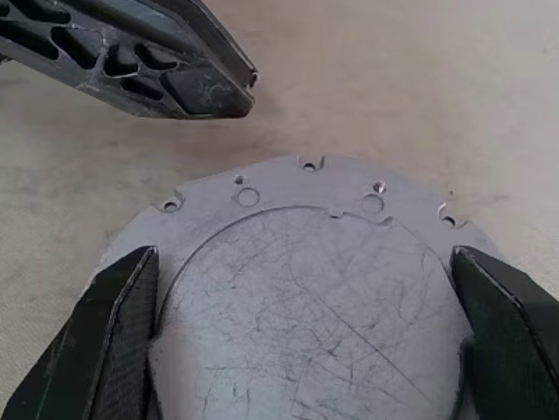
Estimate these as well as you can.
point x=63, y=66 range from camera: 12.2 cm
dist point x=371, y=218 to the lid at pixel x=315, y=332: 2.7 cm
range to the lid at pixel x=315, y=332: 9.6 cm
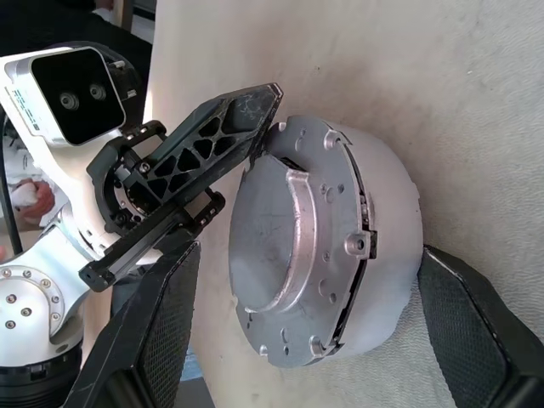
the motor housing at pixel x=340, y=254 range from camera: 8.7 cm
dist the motor housing at pixel x=340, y=254 to point x=376, y=43: 8.8 cm
range to point x=310, y=78: 16.3 cm
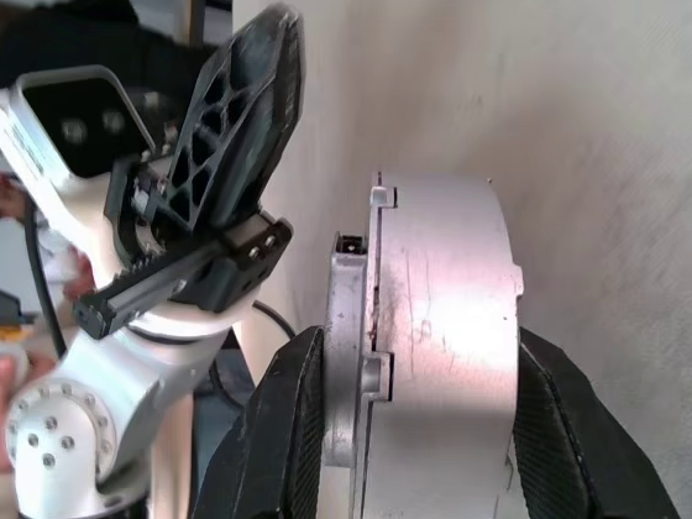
the lid at pixel x=346, y=396 range from camera: 9.2 cm
dist point x=683, y=462 to the lid at pixel x=346, y=396: 7.1 cm
range to point x=604, y=78: 11.9 cm
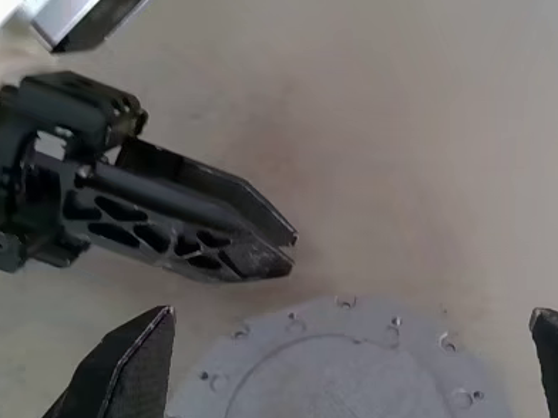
point x=308, y=78 range from camera: 30.2 cm
dist point x=29, y=93 to point x=480, y=380: 14.2 cm
range to point x=73, y=17: 16.1 cm
